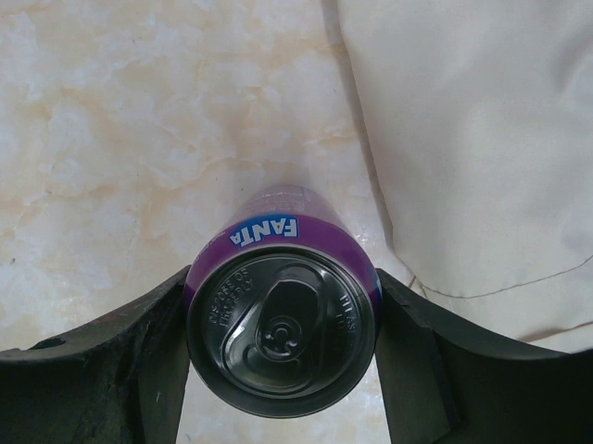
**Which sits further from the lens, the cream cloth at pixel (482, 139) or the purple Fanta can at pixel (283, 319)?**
cream cloth

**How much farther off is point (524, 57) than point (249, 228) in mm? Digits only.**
56

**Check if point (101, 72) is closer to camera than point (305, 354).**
no

